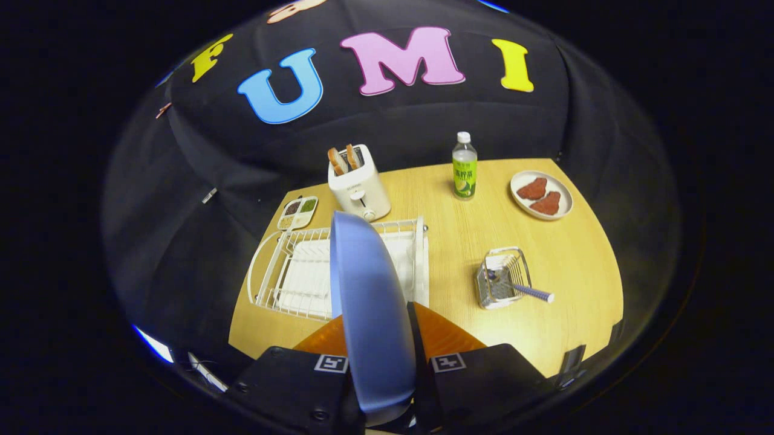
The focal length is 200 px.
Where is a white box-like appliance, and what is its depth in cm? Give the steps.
Position in the image: (358, 191)
Endpoints: (334, 195), (378, 176)
Size in pixels = sqrt((378 - 334)^2 + (195 - 176)^2) = 48 px
Real size ≈ 12.0 cm
Distance = focal length * real size / size in pixels = 200 * 12.0 / 48 = 50.0 cm
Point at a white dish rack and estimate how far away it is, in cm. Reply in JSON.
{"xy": [294, 290], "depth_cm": 44.8}
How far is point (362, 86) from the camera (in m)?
0.482
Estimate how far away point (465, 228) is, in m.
0.475
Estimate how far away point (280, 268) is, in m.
0.517
